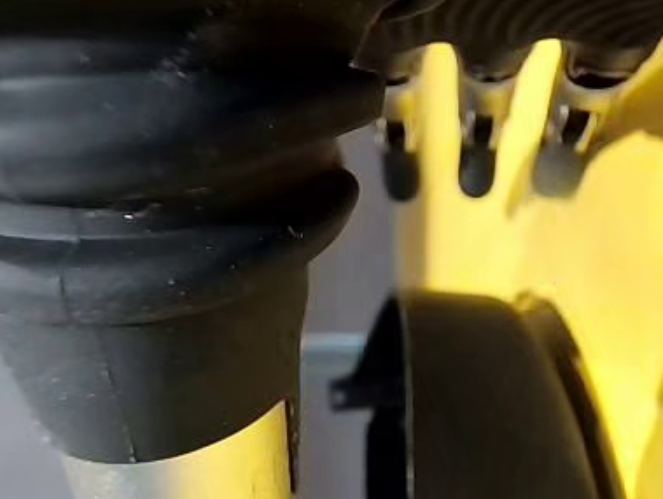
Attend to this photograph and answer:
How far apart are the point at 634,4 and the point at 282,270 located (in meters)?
0.068

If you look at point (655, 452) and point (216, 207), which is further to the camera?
point (655, 452)

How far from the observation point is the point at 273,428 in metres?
0.077

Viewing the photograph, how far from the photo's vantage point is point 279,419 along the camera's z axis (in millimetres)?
78

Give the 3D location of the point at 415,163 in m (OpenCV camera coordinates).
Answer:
(0.026, -0.026, 0.160)

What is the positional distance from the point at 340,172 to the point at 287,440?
4.2cm

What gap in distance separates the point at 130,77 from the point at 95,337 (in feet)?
0.098

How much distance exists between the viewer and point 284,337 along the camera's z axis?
7.1cm

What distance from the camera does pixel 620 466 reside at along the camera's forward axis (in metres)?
0.160

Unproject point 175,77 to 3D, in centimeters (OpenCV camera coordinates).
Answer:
(-1.4, -1.5, 5.0)

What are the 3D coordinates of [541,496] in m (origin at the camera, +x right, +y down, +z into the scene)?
(0.061, 0.071, 0.146)

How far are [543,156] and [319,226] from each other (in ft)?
0.421

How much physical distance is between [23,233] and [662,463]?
16.6cm

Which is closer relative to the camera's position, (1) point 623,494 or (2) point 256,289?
(2) point 256,289

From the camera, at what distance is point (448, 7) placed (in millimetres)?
83

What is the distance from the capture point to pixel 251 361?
0.226 ft

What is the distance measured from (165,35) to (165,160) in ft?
0.035

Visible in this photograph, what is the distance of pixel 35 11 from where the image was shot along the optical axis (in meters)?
0.045

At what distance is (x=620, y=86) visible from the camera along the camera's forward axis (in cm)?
10.8

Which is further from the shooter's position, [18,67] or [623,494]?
[623,494]

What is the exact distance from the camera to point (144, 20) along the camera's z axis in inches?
1.85
